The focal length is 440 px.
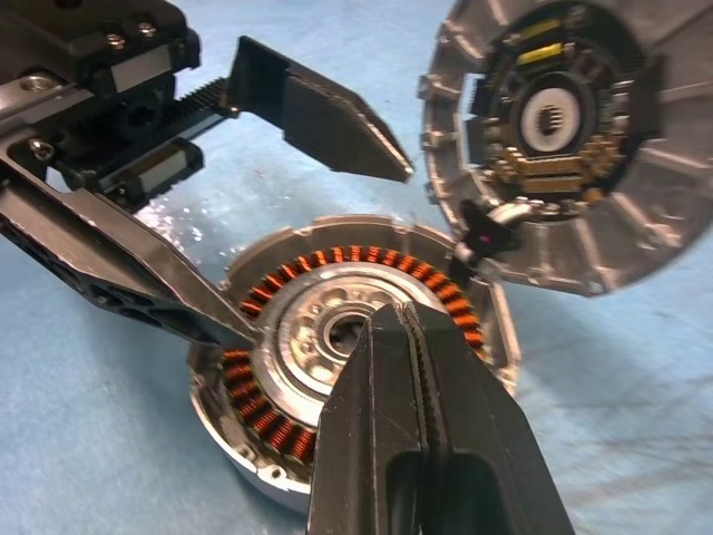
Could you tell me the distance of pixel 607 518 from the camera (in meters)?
0.124

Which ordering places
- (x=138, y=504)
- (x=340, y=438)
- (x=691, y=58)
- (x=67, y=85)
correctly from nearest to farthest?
(x=340, y=438), (x=691, y=58), (x=67, y=85), (x=138, y=504)

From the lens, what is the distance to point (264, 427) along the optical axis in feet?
0.390

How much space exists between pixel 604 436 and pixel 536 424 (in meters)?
0.021

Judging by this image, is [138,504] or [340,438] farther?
[138,504]

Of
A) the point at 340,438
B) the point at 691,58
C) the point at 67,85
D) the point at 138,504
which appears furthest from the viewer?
the point at 138,504

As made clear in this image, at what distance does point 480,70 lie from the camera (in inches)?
5.04

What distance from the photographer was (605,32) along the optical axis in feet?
0.320

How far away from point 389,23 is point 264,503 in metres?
0.333

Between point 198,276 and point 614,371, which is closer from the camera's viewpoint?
point 198,276

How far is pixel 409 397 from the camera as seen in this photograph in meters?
0.067

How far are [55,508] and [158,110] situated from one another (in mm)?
126

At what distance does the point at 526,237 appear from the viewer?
12.5 centimetres

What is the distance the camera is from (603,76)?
10.1 cm

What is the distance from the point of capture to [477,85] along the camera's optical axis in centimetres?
13.3

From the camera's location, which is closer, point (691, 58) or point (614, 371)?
point (691, 58)

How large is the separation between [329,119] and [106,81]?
6.3cm

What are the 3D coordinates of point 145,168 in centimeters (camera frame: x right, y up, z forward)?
(-6.4, 3.1, 13.6)

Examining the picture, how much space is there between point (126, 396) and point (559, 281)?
5.75 inches

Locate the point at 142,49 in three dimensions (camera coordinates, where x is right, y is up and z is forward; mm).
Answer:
(-56, 58, 116)

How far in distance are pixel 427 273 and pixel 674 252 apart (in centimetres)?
7.3

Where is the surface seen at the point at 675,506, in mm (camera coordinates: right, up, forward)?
(92, -68, 125)

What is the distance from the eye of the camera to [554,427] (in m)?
0.141
